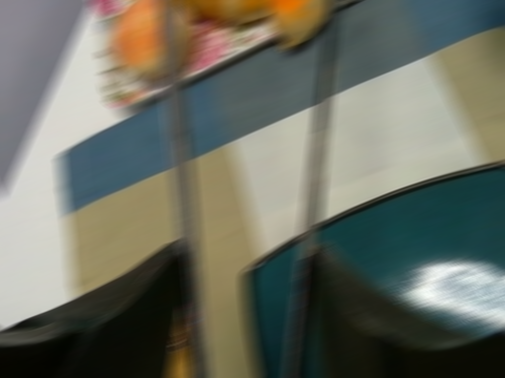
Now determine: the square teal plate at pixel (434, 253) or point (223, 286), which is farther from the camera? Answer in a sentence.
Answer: Of the square teal plate at pixel (434, 253) and point (223, 286), the one farther from the camera is point (223, 286).
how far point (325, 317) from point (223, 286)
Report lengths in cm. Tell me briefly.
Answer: As the crow flies, point (325, 317) to point (223, 286) is 16.3 cm.
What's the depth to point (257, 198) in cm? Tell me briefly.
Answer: Point (257, 198) is at a depth of 27.1 cm.
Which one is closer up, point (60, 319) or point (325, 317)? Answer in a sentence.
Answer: Comparing point (60, 319) with point (325, 317), the nearer to the camera is point (60, 319).
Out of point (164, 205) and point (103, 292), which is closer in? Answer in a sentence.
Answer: Of point (164, 205) and point (103, 292), the one in front from the camera's view is point (103, 292).
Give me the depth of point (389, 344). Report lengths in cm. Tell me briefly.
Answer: From the lens, point (389, 344) is about 5.8 cm away.
